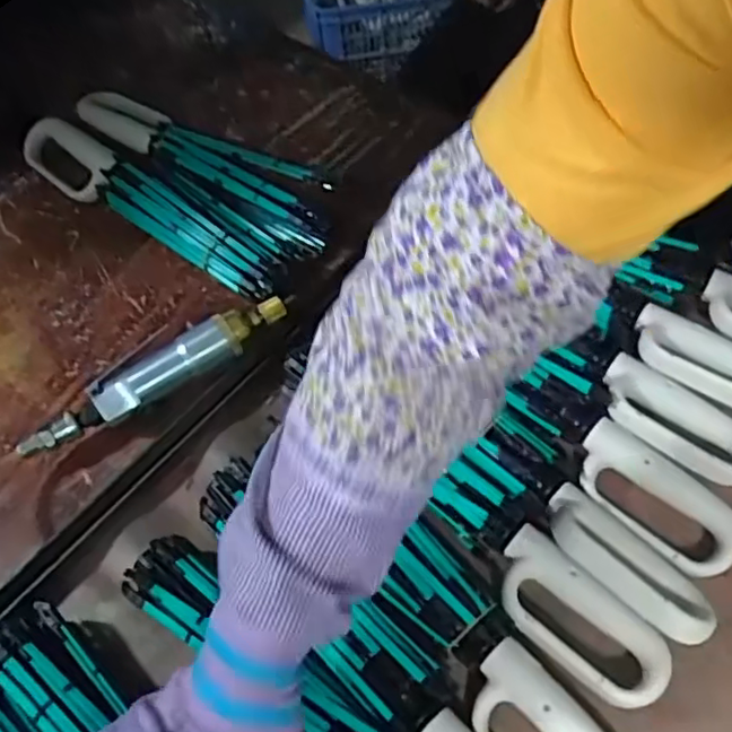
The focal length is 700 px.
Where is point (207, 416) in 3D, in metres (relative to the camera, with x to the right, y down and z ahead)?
(-0.133, 0.042, 0.585)

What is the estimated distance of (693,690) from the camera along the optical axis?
0.462 meters

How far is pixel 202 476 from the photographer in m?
0.563

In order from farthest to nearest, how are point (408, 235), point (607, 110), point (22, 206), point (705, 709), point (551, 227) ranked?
point (22, 206)
point (705, 709)
point (408, 235)
point (551, 227)
point (607, 110)

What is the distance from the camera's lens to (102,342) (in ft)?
2.097

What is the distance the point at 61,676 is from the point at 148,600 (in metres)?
0.068

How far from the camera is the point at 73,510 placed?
1.797 ft

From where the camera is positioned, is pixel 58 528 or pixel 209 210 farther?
pixel 209 210

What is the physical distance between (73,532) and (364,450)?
11.94 inches

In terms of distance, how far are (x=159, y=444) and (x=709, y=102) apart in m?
0.475

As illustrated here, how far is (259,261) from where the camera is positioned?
0.627 metres

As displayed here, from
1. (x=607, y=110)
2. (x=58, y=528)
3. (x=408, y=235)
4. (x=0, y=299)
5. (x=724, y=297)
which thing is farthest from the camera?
(x=0, y=299)

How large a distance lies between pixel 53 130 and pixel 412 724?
664 mm

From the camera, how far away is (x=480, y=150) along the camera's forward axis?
28.3 centimetres

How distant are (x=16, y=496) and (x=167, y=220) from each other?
277mm

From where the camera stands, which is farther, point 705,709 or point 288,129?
point 288,129

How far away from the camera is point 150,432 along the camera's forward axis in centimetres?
57.7

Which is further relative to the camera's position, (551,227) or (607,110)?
(551,227)

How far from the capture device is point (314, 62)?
0.822 meters

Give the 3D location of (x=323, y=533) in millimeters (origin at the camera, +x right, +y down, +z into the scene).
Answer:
(-22, 85, 355)

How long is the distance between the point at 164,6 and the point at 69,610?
2.655 feet

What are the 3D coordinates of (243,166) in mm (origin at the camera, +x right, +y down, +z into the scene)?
(-117, -190, 666)

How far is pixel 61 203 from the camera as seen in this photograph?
0.725m
